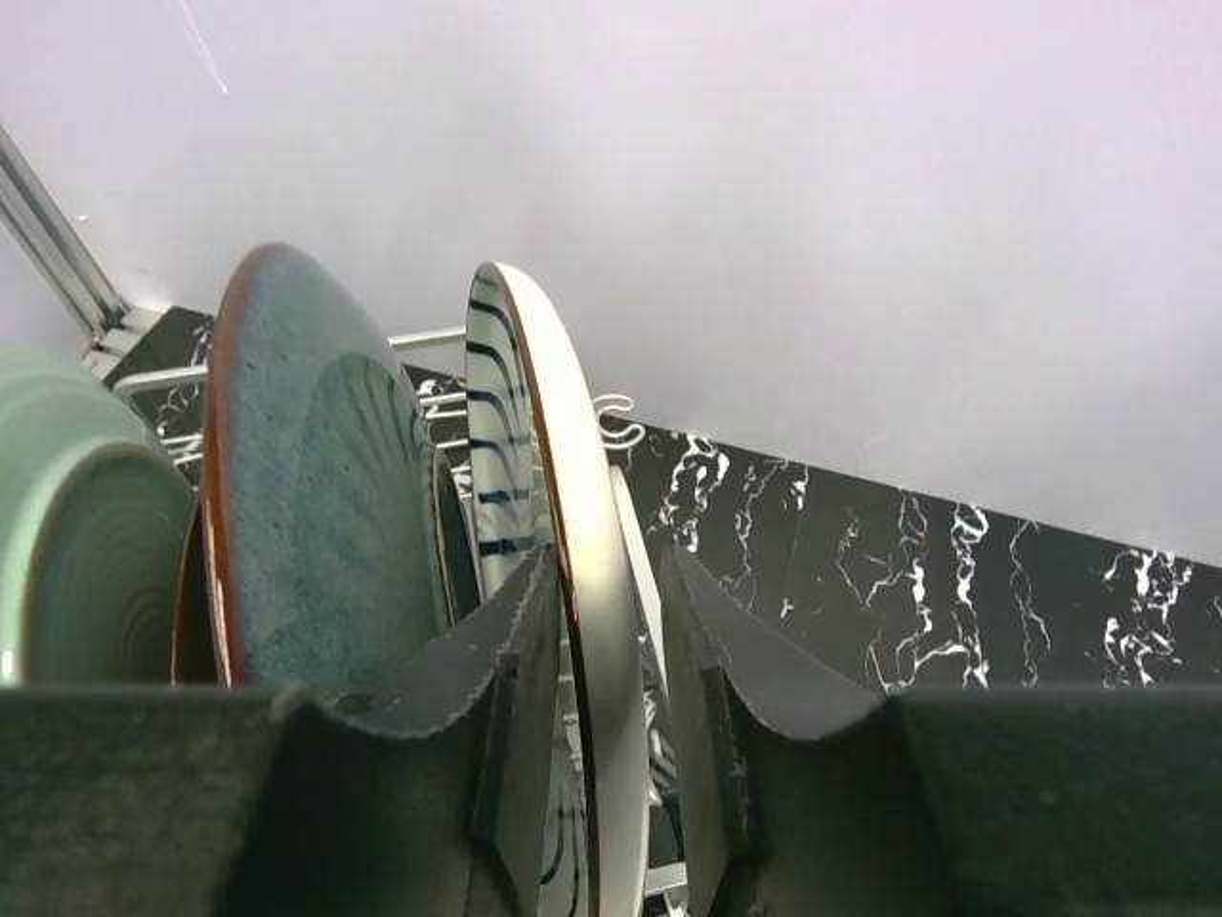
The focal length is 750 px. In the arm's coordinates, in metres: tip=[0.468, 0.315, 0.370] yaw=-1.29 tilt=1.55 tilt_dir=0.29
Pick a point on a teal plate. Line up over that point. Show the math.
Teal plate: pixel (329, 572)
Spot straight below the gripper: (609, 564)
Offset right in the picture ~ -0.049 m
Offset up in the picture ~ -0.011 m
Picture right, in the arm's axes = (cos(yaw), sin(yaw)) = (cos(-1.29), sin(-1.29)) = (0.277, -0.961)
Picture up, in the arm's axes = (-sin(yaw), cos(yaw)) = (0.961, 0.277)
Move = offset right * picture right + offset up * picture up = -0.049 * (0.277, -0.961) + (-0.011) * (0.961, 0.277) = (-0.024, 0.044) m
Goal = tip + move = (0.468, 0.315) + (-0.024, 0.044) = (0.444, 0.359) m
Length of the move = sqrt((-0.024)**2 + 0.044**2) = 0.050 m
Lined up already (within 0.02 m)? 0.050 >= 0.02, so no
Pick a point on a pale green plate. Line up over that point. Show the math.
Pale green plate: pixel (96, 505)
Spot straight below the gripper: (609, 564)
Offset right in the picture ~ -0.135 m
Offset up in the picture ~ 0.035 m
Picture right, in the arm's axes = (cos(yaw), sin(yaw)) = (cos(-1.29), sin(-1.29)) = (0.277, -0.961)
Picture up, in the arm's axes = (-sin(yaw), cos(yaw)) = (0.961, 0.277)
Move = offset right * picture right + offset up * picture up = -0.135 * (0.277, -0.961) + 0.035 * (0.961, 0.277) = (-0.004, 0.139) m
Goal = tip + move = (0.468, 0.315) + (-0.004, 0.139) = (0.464, 0.454) m
Length of the move = sqrt((-0.004)**2 + 0.139**2) = 0.139 m
Lined up already (within 0.02 m)? 0.139 >= 0.02, so no
